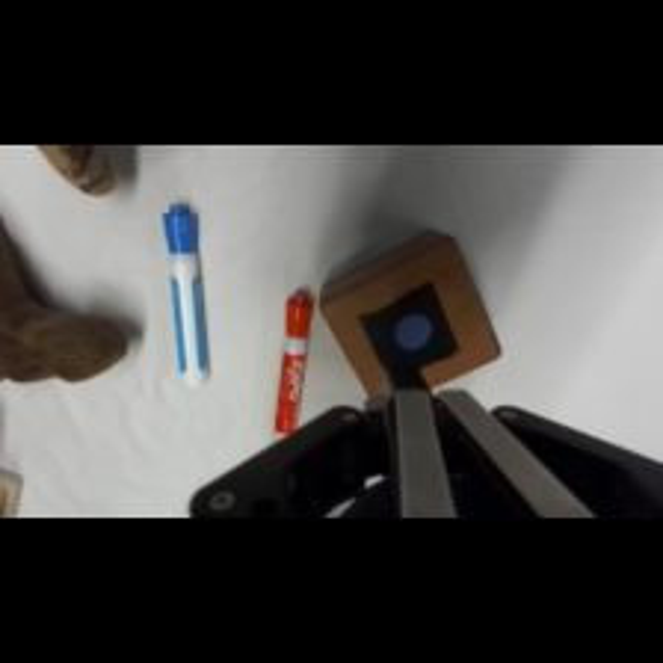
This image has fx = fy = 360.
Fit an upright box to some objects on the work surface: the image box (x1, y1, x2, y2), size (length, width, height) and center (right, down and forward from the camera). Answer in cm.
- brown wooden block: [320, 231, 500, 397], [8.3, 8.2, 4.5], [4.6, -0.9, 22.7] cm
- blue marker: [163, 204, 210, 388], [11.9, 1.9, 1.6], [-9.4, -2.0, 23.8] cm

